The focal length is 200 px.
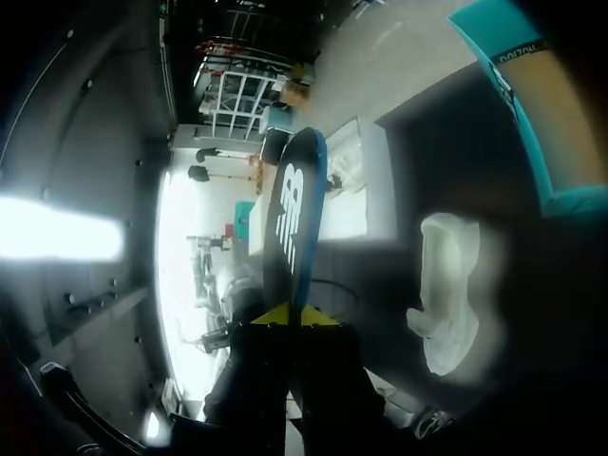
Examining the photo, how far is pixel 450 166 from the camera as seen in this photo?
28.5cm

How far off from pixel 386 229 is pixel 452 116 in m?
0.290

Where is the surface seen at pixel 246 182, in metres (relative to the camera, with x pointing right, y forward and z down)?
(-1.202, 4.499, -1.116)

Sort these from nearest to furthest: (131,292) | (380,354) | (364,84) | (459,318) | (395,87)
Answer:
(459,318) < (380,354) < (395,87) < (364,84) < (131,292)

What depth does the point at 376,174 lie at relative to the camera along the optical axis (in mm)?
404

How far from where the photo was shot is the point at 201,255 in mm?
1530

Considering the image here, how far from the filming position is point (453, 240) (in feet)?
0.724

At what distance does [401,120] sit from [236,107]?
3964 millimetres

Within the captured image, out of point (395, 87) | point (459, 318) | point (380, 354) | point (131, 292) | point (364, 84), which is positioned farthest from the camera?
point (131, 292)

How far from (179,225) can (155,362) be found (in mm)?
3966

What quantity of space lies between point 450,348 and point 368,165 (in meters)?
0.382

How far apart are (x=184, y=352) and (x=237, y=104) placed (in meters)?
5.846

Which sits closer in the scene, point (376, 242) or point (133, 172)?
point (376, 242)

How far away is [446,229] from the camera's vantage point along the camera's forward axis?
0.727 feet

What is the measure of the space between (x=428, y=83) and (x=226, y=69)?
111.14 inches

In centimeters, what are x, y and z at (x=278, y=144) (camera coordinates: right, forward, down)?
(-15.5, 151.9, -69.5)

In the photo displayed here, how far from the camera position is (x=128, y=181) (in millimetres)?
3129

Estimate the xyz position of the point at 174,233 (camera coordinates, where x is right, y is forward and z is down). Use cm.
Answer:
(-282.1, 396.4, 6.0)

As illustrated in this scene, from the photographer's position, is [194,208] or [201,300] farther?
[194,208]

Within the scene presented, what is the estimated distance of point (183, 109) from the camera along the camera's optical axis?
3826 mm

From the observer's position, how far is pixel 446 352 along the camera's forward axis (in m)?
0.200

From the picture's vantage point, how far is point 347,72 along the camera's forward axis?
1.736m

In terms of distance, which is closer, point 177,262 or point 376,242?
point 376,242
